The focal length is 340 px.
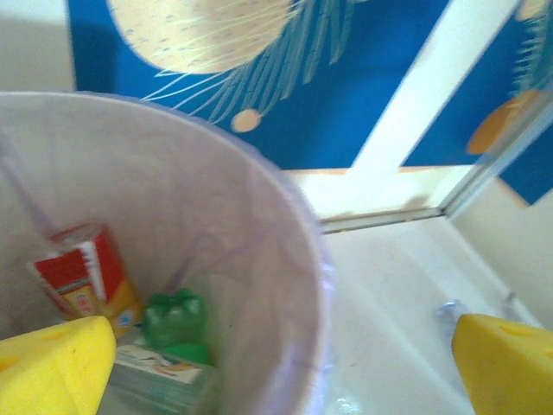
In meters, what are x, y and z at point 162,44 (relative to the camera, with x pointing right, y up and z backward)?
(-0.110, 0.157, -0.326)

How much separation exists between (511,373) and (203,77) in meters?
0.368

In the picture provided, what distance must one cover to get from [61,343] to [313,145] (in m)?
0.473

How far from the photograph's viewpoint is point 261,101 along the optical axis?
422 mm

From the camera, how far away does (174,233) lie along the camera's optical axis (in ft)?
1.014

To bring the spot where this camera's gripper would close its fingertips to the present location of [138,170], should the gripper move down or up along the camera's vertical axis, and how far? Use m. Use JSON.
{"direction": "up", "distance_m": 0.064}

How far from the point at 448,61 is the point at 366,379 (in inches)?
18.72

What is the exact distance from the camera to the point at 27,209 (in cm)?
25.5

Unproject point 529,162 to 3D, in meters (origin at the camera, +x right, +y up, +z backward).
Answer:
(0.541, 0.094, -0.720)

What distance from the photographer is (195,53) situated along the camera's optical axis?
345 mm

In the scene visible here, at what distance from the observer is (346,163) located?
1.923ft

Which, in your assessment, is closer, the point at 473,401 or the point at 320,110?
the point at 473,401

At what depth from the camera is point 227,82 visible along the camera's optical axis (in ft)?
1.260

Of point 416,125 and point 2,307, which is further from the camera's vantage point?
point 416,125

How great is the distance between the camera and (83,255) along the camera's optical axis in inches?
10.30

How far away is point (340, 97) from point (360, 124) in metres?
0.075

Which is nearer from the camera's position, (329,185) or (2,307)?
(2,307)

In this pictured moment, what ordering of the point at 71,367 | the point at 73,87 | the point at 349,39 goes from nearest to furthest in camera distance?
1. the point at 71,367
2. the point at 73,87
3. the point at 349,39

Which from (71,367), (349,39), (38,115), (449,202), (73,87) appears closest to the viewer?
(71,367)

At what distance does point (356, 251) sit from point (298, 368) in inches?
19.81

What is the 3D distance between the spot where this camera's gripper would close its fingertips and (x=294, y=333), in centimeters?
10.3

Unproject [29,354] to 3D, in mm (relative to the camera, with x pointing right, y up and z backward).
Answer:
(-52, -31, -70)

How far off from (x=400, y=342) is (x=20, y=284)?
506 mm

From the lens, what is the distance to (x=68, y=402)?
77 millimetres

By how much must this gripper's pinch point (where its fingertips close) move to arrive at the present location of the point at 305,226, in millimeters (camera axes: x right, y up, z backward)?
(16, 22, -118)

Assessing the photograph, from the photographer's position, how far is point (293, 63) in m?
0.398

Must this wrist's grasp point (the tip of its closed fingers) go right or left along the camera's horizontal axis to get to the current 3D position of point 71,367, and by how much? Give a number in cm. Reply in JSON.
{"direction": "left", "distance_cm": 4.9}
